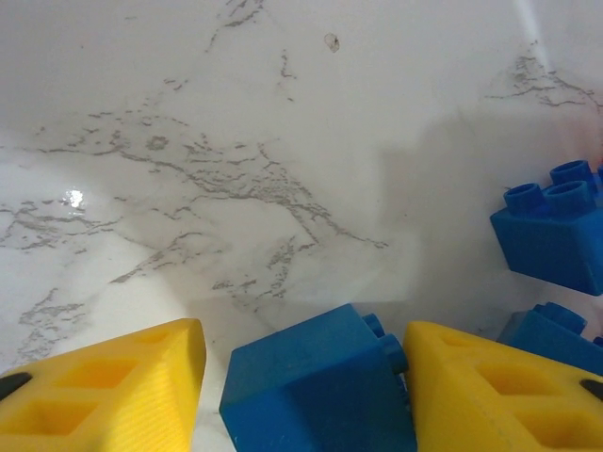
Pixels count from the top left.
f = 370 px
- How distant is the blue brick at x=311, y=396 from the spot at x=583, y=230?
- About 3 in
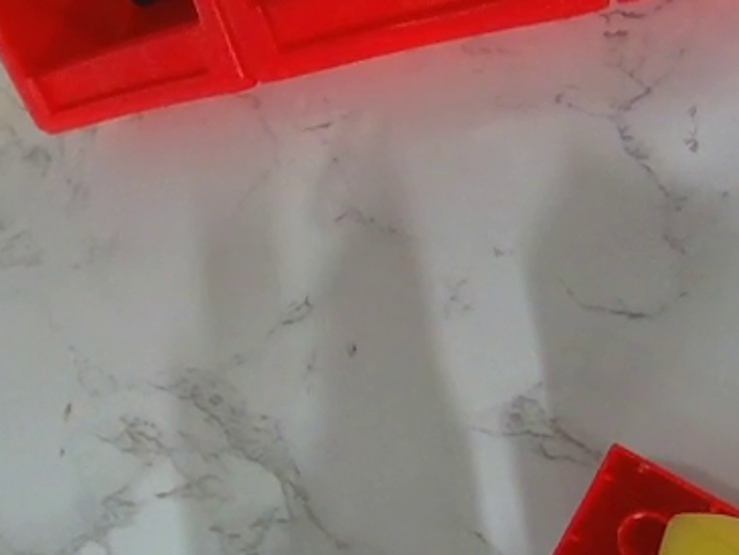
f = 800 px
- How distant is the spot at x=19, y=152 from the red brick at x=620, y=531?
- About 13 in
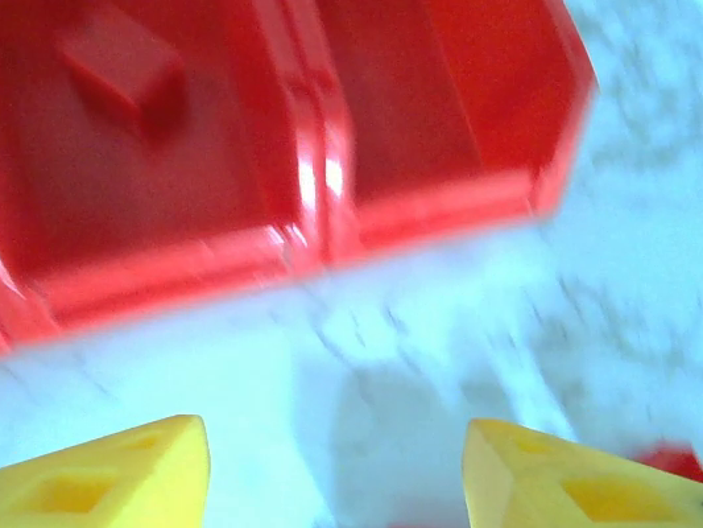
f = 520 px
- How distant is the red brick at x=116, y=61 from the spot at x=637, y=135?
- About 12 in
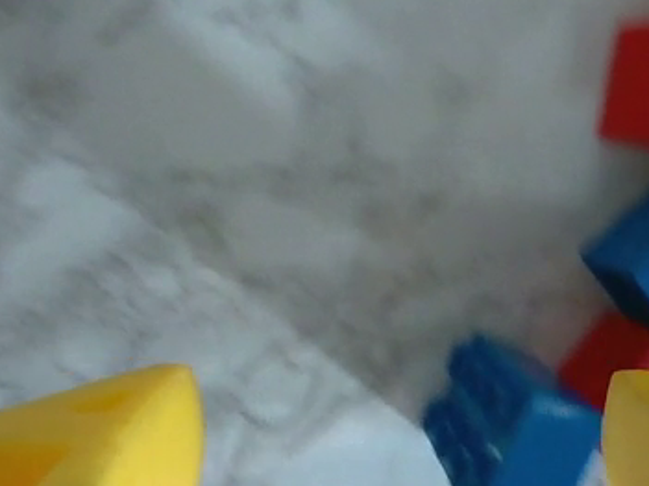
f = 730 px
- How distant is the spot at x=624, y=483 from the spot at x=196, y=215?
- About 5 in
